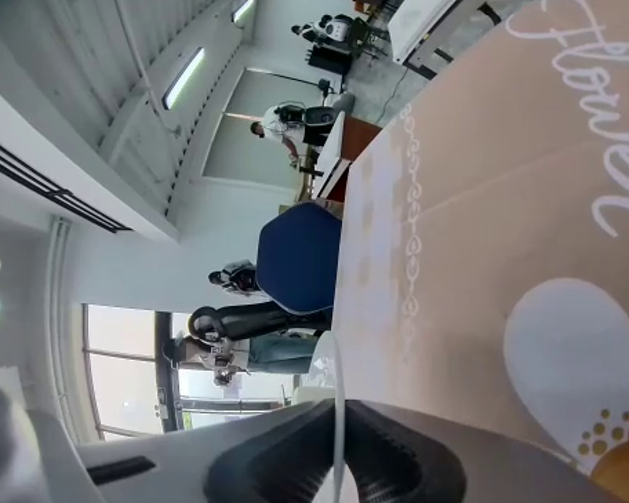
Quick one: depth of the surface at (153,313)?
About 314.2 cm from the camera.
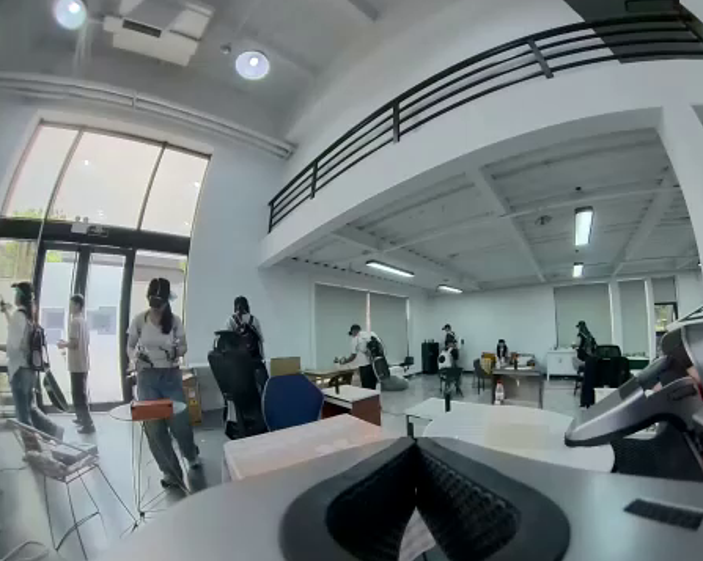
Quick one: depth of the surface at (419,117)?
About 220.6 cm from the camera.
